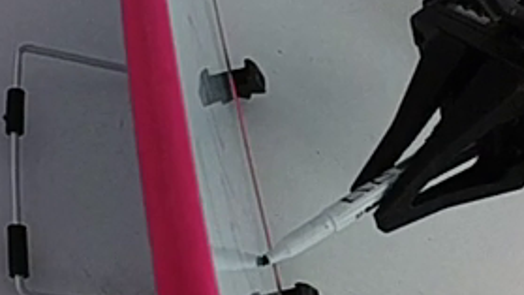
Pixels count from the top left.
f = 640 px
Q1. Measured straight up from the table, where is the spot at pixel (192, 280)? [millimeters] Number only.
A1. 269

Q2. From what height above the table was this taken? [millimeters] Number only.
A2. 323

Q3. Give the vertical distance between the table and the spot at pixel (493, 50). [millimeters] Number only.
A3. 194

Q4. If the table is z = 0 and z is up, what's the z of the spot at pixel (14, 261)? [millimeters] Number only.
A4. 0

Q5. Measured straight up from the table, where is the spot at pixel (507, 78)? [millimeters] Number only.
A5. 197

